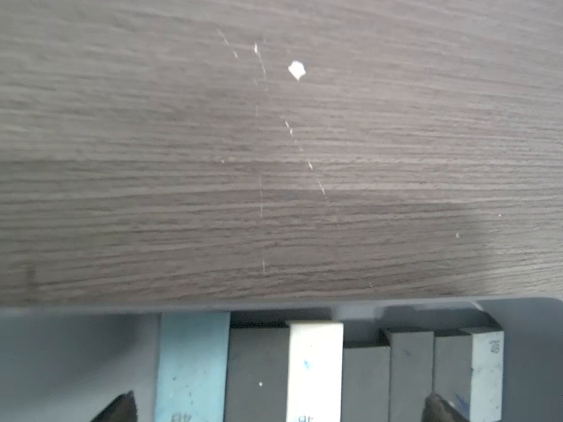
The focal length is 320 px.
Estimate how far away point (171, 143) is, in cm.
12.3
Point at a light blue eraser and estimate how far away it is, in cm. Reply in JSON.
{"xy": [192, 333], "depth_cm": 11.5}
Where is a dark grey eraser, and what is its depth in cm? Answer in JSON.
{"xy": [258, 347], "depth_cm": 12.4}
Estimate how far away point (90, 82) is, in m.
0.11
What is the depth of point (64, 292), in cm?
11.1
